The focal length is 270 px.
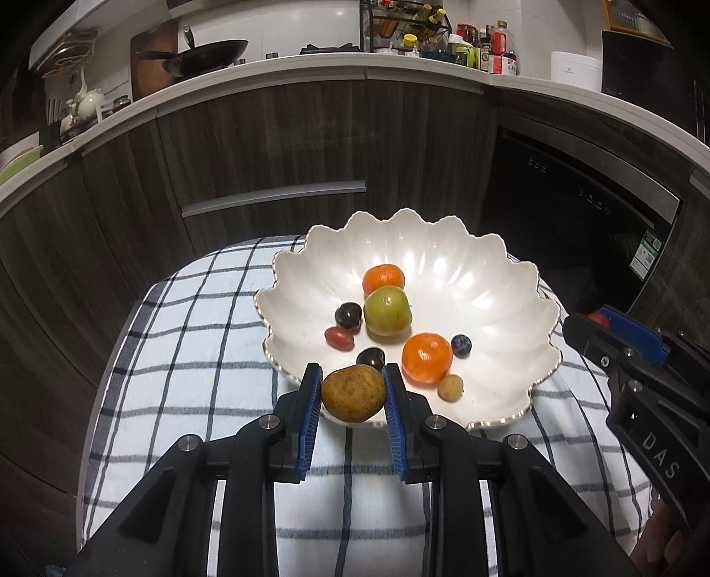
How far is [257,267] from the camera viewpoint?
0.36 m

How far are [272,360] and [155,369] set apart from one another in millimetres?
179

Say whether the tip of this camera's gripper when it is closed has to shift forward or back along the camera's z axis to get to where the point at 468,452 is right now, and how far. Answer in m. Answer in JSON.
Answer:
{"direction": "back", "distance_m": 0.070}

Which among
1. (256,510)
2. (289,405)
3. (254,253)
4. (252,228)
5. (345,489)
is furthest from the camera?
(252,228)

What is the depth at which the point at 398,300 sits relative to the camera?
0.805 feet

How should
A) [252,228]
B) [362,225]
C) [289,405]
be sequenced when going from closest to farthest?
[289,405] → [362,225] → [252,228]

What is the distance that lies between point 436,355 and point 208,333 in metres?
0.24

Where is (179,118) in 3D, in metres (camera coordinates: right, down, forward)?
(-0.472, -0.505, 0.511)

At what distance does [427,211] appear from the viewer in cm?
84.9

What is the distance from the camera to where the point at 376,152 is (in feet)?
2.28

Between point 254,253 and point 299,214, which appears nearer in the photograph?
point 254,253

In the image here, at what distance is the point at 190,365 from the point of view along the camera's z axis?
24.7 cm

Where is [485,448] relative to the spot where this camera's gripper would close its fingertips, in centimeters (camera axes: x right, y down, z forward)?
(4.1, 0.9, -6.4)

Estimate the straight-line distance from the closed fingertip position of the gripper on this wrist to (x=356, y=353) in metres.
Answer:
0.13

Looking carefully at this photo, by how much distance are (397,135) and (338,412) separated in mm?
773

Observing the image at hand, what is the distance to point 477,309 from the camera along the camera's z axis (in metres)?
0.29

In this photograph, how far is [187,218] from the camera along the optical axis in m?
0.73

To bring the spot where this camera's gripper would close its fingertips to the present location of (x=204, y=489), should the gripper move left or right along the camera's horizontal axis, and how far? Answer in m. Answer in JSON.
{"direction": "left", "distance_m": 0.040}

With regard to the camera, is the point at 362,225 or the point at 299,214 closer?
the point at 362,225

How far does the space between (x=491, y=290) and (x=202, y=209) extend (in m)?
0.81

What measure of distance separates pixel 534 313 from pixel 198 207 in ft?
2.87

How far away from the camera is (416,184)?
0.78 metres

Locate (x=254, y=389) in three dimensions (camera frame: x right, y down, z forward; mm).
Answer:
(-90, 82, 234)

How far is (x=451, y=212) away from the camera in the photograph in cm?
86.2

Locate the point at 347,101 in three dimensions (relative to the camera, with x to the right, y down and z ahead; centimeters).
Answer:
(-1.1, -52.9, 58.1)

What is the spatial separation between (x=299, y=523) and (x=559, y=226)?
28.22 inches

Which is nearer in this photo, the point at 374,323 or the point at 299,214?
the point at 374,323
